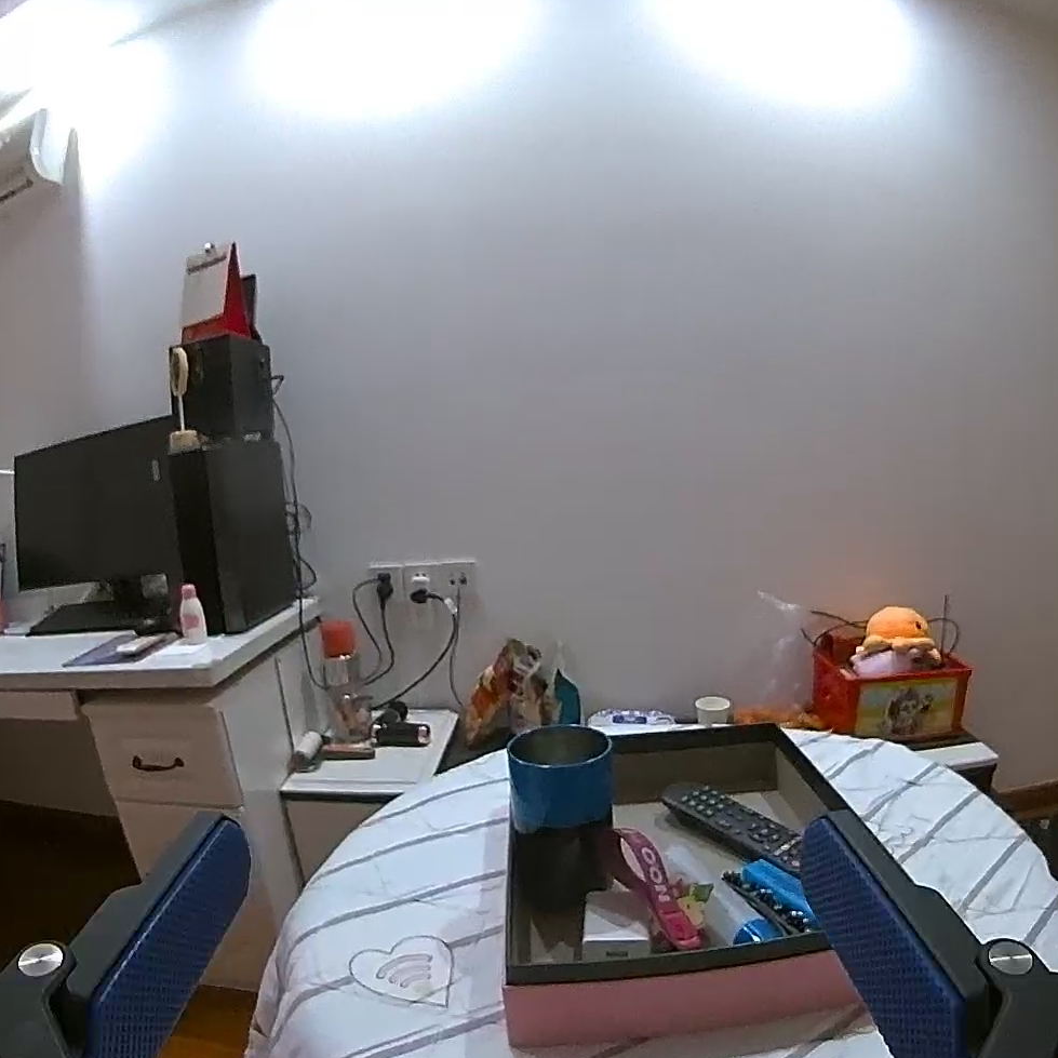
### After a pan to centre the black remote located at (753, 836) that goes twice as far as needed, on which side of centre does the black remote end up, left or right?
[A] right
[B] left
B

### With sorted(objs, key=lambda o: -o.x), would the black remote appear before or after a detection at the image's centre column?
[A] after
[B] before
B

